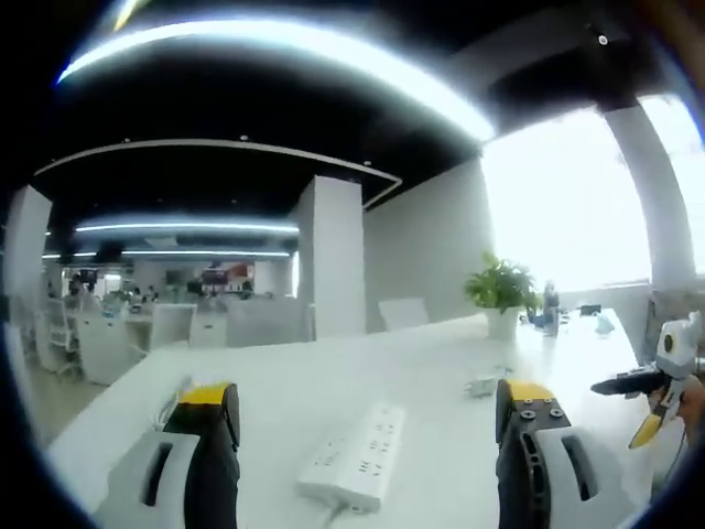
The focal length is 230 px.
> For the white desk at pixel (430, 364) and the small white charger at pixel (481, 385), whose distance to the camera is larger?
the white desk
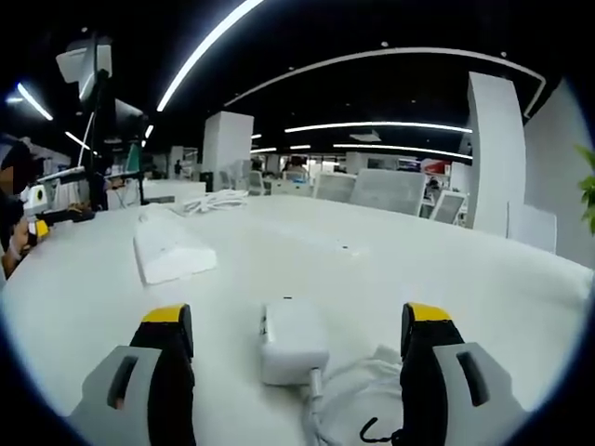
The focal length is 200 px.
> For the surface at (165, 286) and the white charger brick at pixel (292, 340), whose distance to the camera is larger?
the surface at (165, 286)
